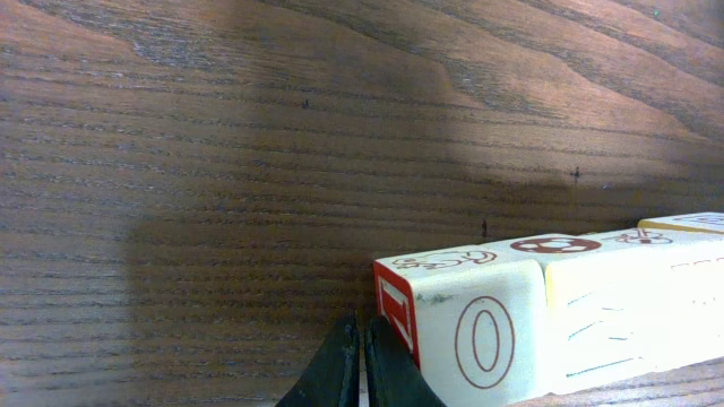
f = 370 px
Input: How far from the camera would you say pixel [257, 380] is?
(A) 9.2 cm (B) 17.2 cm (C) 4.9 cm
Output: A
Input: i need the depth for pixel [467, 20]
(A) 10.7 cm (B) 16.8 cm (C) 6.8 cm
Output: A
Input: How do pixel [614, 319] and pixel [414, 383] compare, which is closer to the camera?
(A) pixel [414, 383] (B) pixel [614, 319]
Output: A
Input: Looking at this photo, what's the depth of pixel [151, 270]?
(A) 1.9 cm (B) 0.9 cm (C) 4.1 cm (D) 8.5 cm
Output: D
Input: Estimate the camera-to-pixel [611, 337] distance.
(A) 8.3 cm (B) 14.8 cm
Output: A
